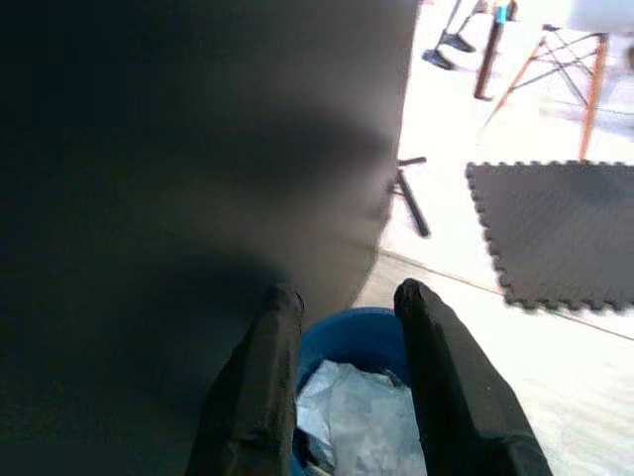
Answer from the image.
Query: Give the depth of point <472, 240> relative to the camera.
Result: Approx. 0.989m
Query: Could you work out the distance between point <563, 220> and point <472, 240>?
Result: Approx. 0.251m
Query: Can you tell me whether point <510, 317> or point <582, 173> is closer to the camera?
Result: Point <510, 317>
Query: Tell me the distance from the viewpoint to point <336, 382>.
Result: Approx. 0.610m
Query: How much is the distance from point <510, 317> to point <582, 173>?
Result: Approx. 0.586m
